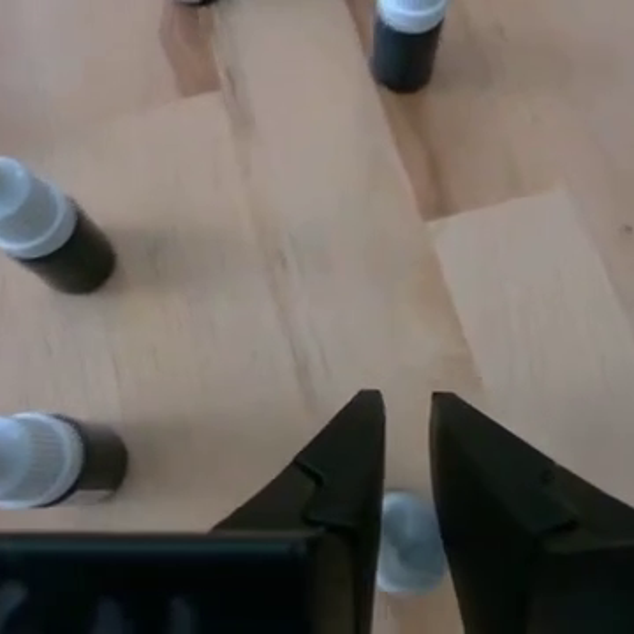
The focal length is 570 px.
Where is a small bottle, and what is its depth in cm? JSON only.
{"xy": [36, 226], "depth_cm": 11.7}
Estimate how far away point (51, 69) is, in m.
0.170
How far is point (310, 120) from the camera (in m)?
0.167
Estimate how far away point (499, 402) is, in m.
0.149
